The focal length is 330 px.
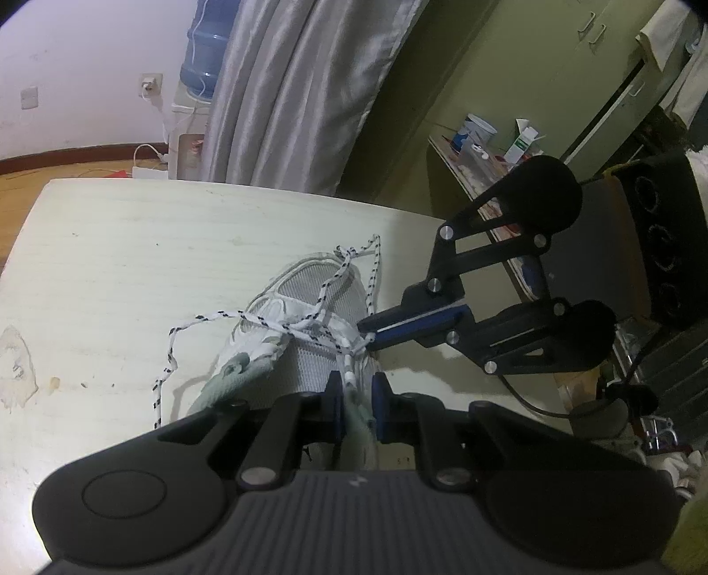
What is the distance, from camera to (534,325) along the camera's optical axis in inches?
6.75

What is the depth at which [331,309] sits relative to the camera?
0.698 ft

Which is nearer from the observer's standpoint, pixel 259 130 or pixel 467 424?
pixel 467 424

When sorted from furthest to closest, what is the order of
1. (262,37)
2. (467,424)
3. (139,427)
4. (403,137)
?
(403,137) > (262,37) > (139,427) > (467,424)

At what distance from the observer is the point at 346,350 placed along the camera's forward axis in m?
0.190

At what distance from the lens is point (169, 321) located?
0.211m

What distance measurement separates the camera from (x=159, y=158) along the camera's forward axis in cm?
102.1

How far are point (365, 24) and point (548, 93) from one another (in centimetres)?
74.3

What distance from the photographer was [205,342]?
0.216m

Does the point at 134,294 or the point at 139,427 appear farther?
the point at 134,294

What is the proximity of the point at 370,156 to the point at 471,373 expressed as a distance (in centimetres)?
84.0

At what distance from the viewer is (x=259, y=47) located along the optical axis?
0.580m

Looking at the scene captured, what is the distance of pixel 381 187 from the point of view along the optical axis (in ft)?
3.356

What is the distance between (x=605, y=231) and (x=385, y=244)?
0.770 feet

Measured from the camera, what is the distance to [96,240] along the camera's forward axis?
214mm

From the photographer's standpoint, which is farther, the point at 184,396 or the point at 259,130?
the point at 259,130

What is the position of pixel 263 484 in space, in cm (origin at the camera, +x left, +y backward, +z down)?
(1.8, -5.4, 3.5)

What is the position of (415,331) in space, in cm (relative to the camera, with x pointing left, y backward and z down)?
(-3.3, -18.6, 1.8)

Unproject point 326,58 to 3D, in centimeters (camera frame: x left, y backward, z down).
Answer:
(5.7, -48.5, -44.5)

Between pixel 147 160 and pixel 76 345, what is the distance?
1.186 meters

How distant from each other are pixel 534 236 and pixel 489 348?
2.74 inches

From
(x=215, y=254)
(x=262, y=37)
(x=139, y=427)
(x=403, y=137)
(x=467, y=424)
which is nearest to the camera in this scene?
(x=467, y=424)

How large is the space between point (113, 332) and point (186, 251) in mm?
95
